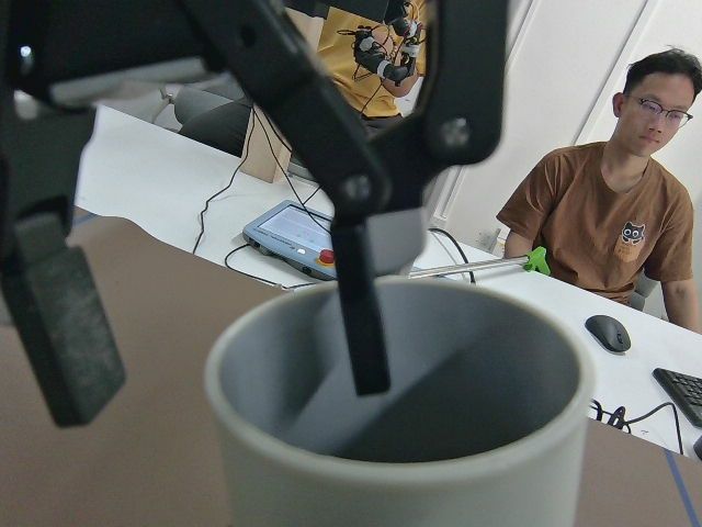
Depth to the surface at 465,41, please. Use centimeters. 10.2 cm
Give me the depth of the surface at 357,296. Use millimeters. 122 mm
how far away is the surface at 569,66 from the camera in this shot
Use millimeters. 2195 mm
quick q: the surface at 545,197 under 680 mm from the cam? no
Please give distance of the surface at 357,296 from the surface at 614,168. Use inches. 62.2 in
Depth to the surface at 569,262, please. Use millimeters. 1559 mm
